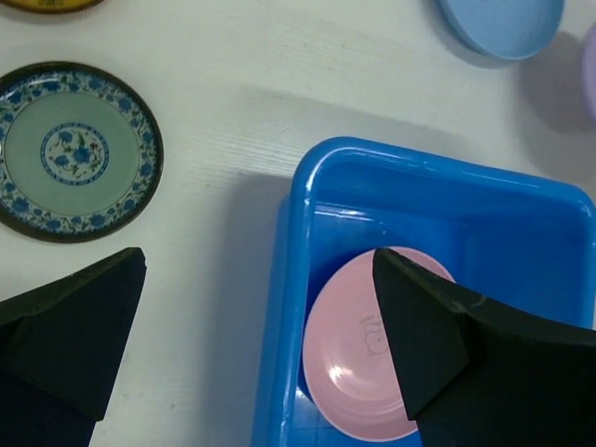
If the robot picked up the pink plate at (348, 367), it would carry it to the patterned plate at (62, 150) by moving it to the left in the frame.
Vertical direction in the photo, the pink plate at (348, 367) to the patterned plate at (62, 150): up.
